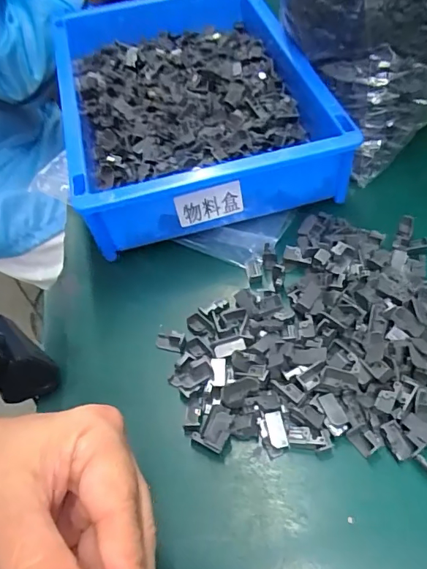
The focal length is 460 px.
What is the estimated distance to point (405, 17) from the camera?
1.139 ft

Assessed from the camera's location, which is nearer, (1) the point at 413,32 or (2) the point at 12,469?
(2) the point at 12,469

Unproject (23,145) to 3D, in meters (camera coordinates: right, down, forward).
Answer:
(-0.288, -0.208, 0.755)

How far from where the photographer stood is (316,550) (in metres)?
0.23

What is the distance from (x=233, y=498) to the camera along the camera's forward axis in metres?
0.25

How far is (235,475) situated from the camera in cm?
26.1

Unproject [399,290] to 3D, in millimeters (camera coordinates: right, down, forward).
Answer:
(124, 4, 298)

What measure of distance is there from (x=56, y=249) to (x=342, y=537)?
2.123ft

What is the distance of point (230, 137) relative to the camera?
0.38m

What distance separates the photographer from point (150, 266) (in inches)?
14.75

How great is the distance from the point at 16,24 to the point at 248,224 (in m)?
0.40

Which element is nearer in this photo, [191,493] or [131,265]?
[191,493]

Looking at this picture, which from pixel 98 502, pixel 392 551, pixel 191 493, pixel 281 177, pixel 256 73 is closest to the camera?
pixel 98 502

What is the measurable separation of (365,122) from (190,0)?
0.27 meters

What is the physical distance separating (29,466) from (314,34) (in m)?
0.37

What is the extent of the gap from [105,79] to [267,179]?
23.4cm

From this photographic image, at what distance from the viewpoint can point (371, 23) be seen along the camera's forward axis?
1.140 ft

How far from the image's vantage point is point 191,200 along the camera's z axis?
1.153ft

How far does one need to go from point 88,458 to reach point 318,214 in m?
0.27

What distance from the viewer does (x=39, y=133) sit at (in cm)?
75.9

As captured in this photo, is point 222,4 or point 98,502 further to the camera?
point 222,4

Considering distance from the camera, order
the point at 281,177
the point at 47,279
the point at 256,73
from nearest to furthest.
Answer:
the point at 281,177
the point at 256,73
the point at 47,279

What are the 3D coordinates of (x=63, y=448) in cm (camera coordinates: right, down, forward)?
(-5.6, 6.2, 17.3)
